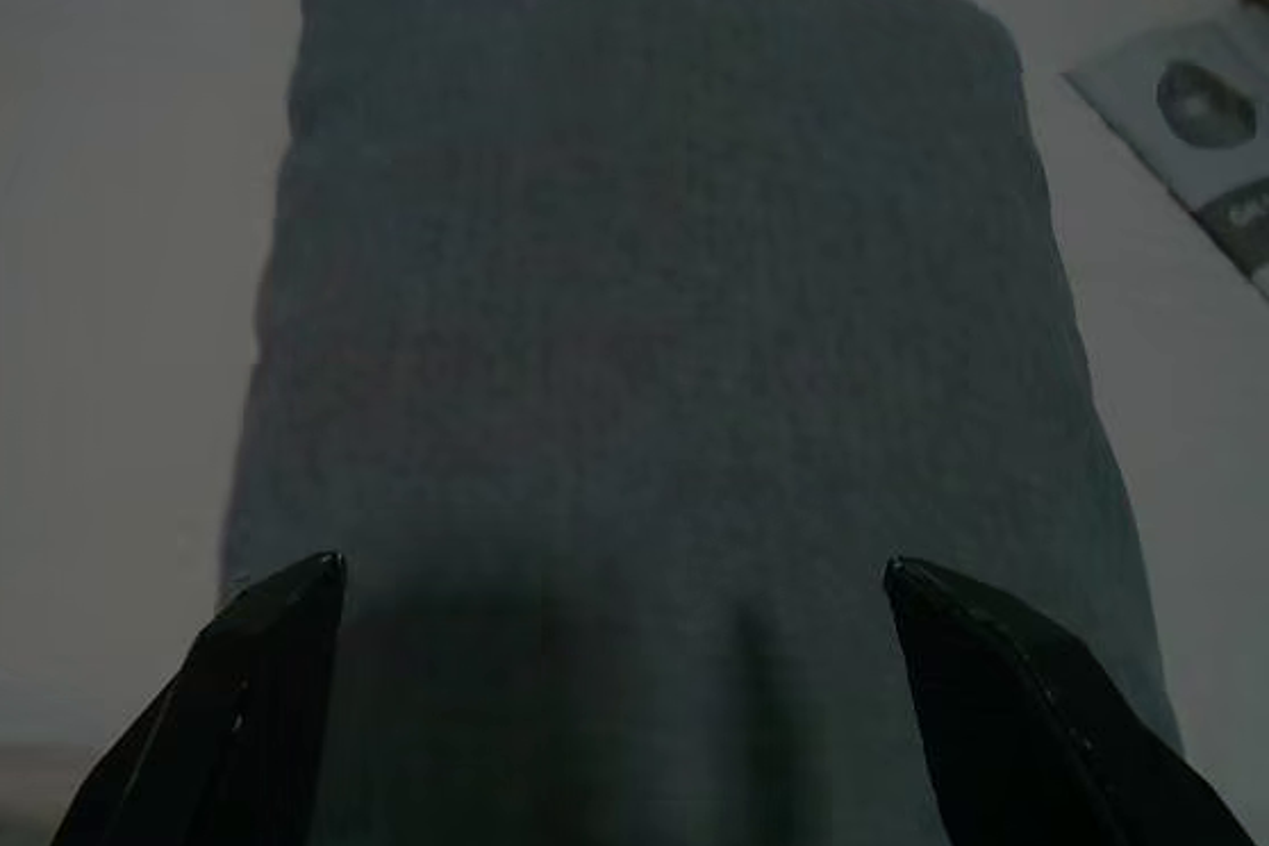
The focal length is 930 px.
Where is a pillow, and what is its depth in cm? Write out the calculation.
Position in the image: (656, 360)
Edges: (235, 473), (1120, 473)
Span in pixels = 1120 - 235 = 885 px
True span: about 21.3 cm
Distance = focal length * true span / span in pixels = 930 * 21.3 / 885 = 22.4 cm
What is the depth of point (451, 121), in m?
0.228
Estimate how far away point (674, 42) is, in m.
0.253
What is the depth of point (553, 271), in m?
0.212
